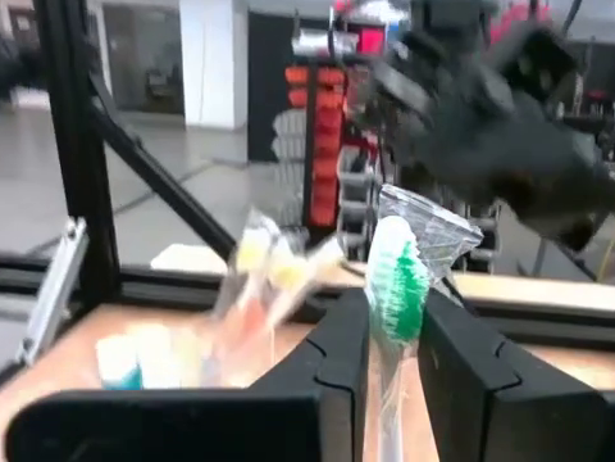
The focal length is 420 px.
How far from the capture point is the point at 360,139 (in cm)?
214.0

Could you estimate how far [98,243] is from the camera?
494 mm

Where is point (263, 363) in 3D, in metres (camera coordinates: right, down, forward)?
(-0.038, 0.116, 0.367)

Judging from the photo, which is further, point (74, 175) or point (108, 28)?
point (108, 28)

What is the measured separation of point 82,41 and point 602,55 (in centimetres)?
515.2

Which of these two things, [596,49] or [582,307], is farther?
[596,49]

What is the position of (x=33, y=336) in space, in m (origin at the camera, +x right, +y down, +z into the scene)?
(-0.271, 0.106, 0.437)

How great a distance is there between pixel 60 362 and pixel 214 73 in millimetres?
4833

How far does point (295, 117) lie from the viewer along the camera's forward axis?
2493 millimetres

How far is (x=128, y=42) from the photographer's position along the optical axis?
496.2 cm

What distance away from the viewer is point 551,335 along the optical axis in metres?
0.45

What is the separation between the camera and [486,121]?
19.7 centimetres

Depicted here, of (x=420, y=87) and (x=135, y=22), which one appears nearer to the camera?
(x=420, y=87)

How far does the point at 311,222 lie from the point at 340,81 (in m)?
0.83

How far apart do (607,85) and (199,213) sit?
5078mm

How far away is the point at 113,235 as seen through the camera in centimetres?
50.5

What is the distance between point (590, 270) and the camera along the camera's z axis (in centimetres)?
249.4
